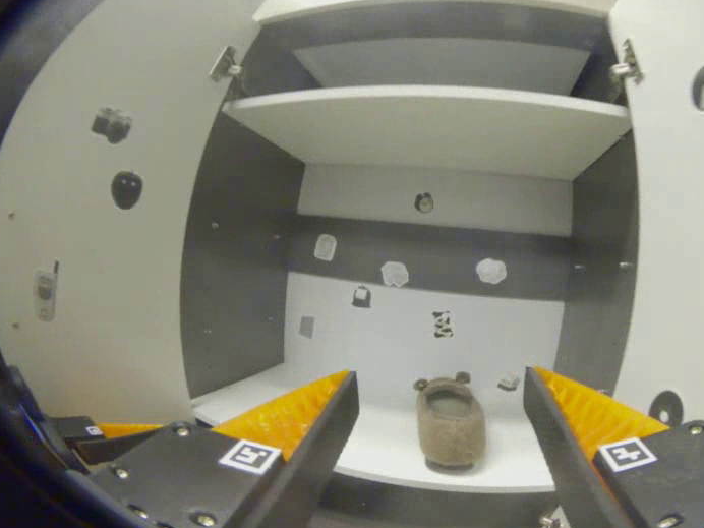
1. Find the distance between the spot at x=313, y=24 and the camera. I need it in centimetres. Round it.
35 cm
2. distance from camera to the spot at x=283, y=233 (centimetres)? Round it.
59 cm
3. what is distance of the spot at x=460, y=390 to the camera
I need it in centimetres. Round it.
37 cm
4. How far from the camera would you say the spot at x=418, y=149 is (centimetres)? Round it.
45 cm
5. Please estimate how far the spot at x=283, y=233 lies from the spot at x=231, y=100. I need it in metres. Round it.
0.28 m
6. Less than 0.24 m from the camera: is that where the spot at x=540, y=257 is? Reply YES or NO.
NO
